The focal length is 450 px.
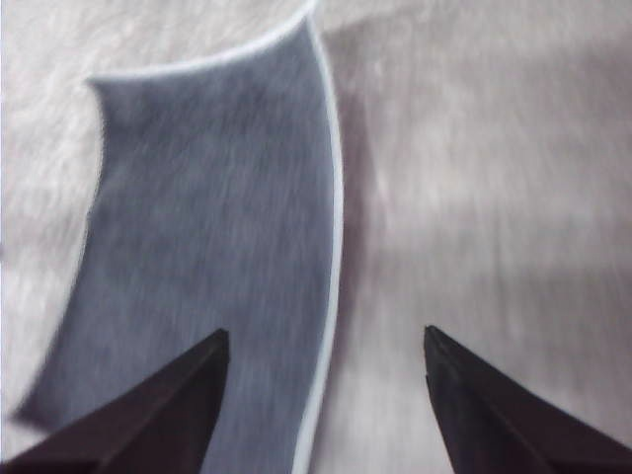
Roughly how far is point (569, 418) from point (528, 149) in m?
0.10

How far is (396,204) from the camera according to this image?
18.3cm

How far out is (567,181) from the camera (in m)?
0.15

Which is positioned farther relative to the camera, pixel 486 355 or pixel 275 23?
pixel 275 23

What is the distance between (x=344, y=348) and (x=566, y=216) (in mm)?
95

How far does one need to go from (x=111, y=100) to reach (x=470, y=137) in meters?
0.26

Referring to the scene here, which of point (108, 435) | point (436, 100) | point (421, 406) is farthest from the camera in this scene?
point (436, 100)

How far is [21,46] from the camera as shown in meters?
0.51

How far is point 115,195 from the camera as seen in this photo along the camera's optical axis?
313 millimetres

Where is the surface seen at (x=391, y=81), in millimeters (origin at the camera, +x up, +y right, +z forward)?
(69, 30, 199)

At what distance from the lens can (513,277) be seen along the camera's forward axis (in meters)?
0.15

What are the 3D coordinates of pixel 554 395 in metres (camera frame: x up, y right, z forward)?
(-0.049, 0.070, 0.137)

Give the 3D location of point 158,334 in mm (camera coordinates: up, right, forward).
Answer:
(-55, -93, 252)

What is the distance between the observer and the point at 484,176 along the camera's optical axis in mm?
165

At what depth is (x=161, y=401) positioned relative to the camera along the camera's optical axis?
0.09m

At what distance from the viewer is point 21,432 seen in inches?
12.57

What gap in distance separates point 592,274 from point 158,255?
225 mm

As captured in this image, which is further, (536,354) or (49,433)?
(49,433)

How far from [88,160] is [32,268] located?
0.336 ft

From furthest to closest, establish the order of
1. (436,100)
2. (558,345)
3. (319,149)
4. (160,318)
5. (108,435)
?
(160,318) → (319,149) → (436,100) → (558,345) → (108,435)

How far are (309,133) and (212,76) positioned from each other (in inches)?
3.85

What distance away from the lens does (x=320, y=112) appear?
219mm

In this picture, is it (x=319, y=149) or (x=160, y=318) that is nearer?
(x=319, y=149)
